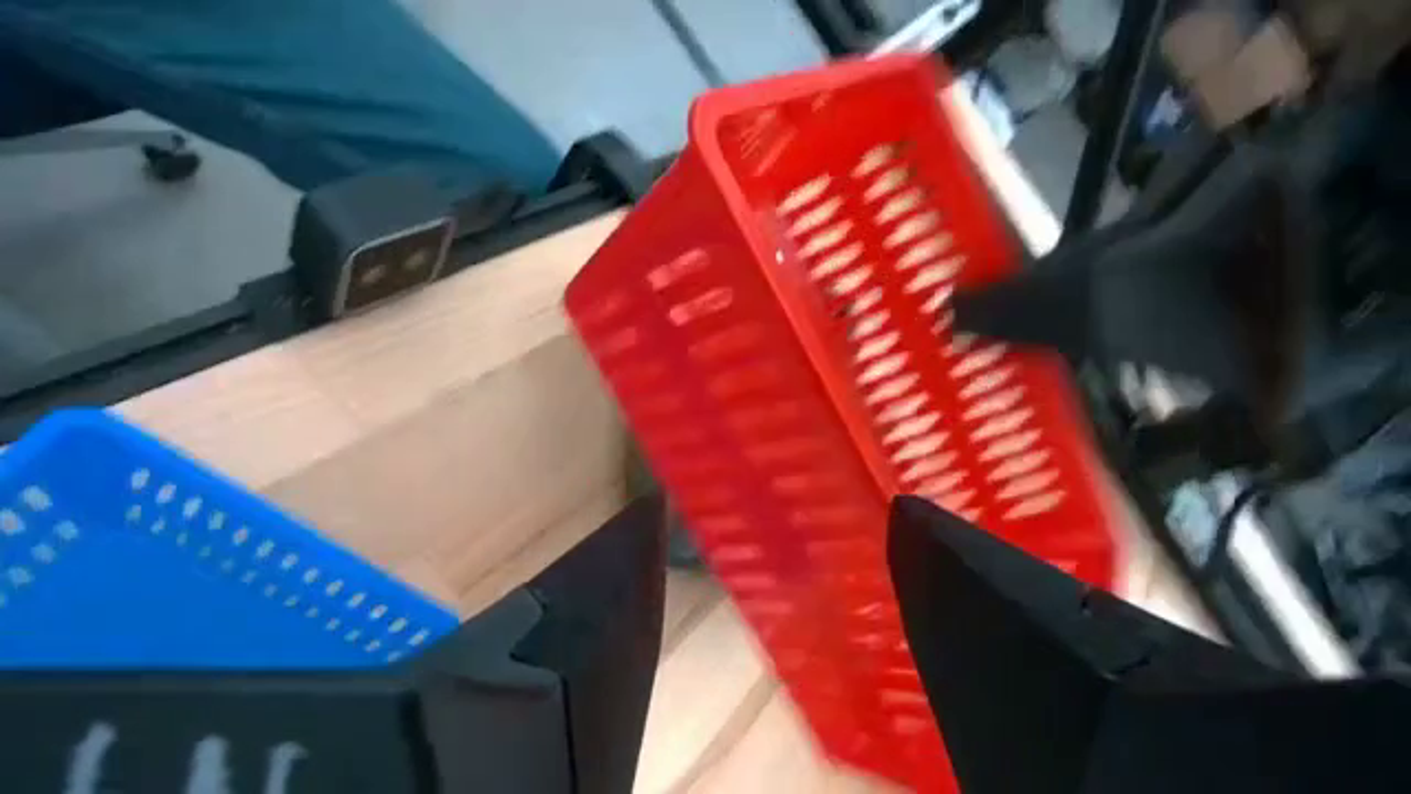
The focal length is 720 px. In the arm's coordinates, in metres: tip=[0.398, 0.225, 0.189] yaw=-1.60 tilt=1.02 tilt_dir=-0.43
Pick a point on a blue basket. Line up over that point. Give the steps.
Blue basket: pixel (164, 574)
Where the gripper would land: (448, 693)
Error right in the picture ≈ -0.090 m
Error up in the picture ≈ 0.024 m
Picture right, in the arm's axes = (cos(yaw), sin(yaw)) = (cos(-1.60), sin(-1.60)) = (-0.029, -1.000)
Picture up, in the arm's axes = (-sin(yaw), cos(yaw)) = (1.000, -0.029)
Move = error right × picture right + error up × picture up = -0.090 × (-0.029, -1.000) + 0.024 × (1.000, -0.029) = (0.027, 0.089) m
Goal = tip + move = (0.398, 0.225) + (0.027, 0.089) = (0.425, 0.314) m
Length of the move = √(0.027² + 0.089²) = 0.093 m
Lined up before the move (within 0.02 m)? 0.093 ≥ 0.02, so no
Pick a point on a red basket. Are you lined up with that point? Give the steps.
Red basket: pixel (825, 389)
Where the gripper would land: (448, 693)
Error right in the picture ≈ 0.023 m
Error up in the picture ≈ 0.039 m
Picture right, in the arm's axes = (cos(yaw), sin(yaw)) = (cos(-1.60), sin(-1.60)) = (-0.029, -1.000)
Picture up, in the arm's axes = (-sin(yaw), cos(yaw)) = (1.000, -0.029)
Move = error right × picture right + error up × picture up = 0.023 × (-0.029, -1.000) + 0.039 × (1.000, -0.029) = (0.038, -0.024) m
Goal = tip + move = (0.398, 0.225) + (0.038, -0.024) = (0.436, 0.201) m
Length of the move = √(0.038² + (-0.024)²) = 0.045 m
Lined up (within 0.02 m)? 0.045 ≥ 0.02, so no
